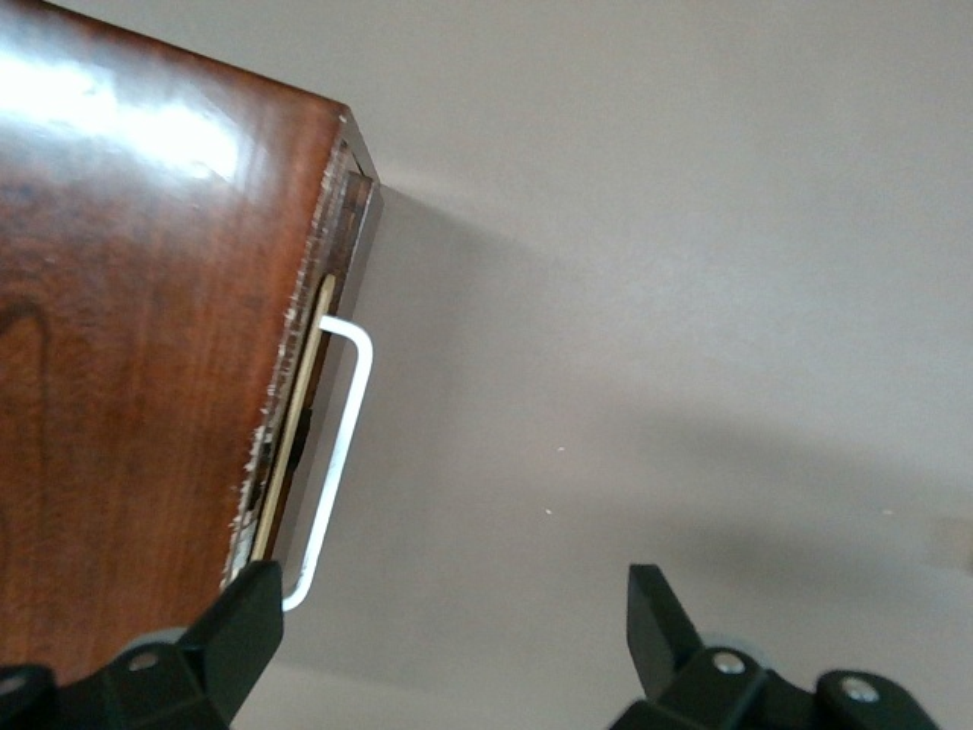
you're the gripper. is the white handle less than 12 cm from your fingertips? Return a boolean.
False
